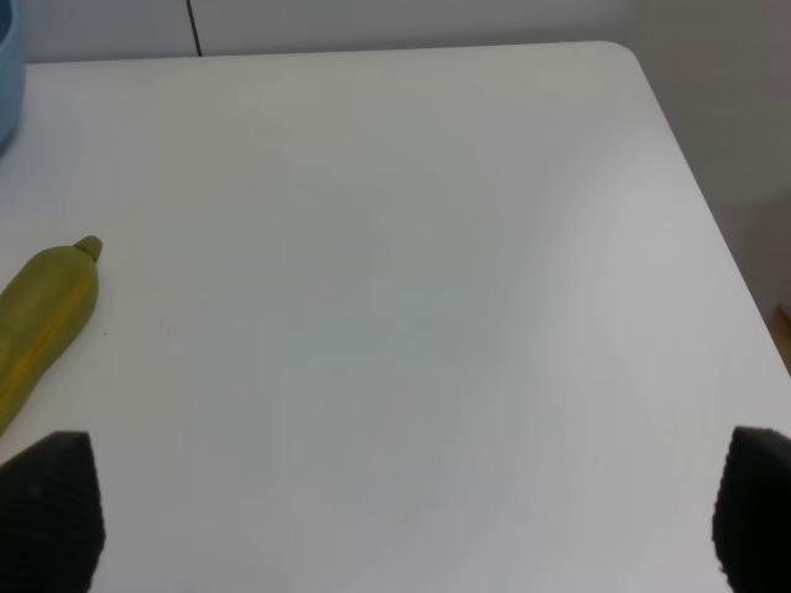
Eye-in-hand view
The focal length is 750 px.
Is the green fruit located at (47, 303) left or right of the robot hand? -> Left.
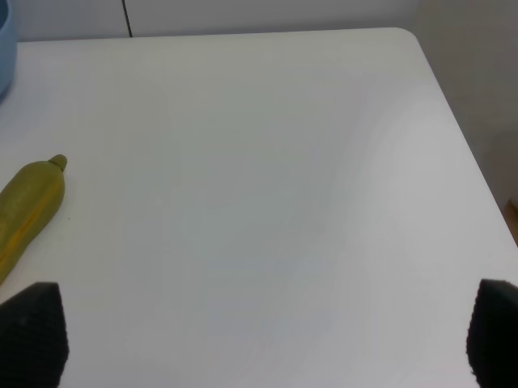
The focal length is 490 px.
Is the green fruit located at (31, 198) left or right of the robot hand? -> Left.
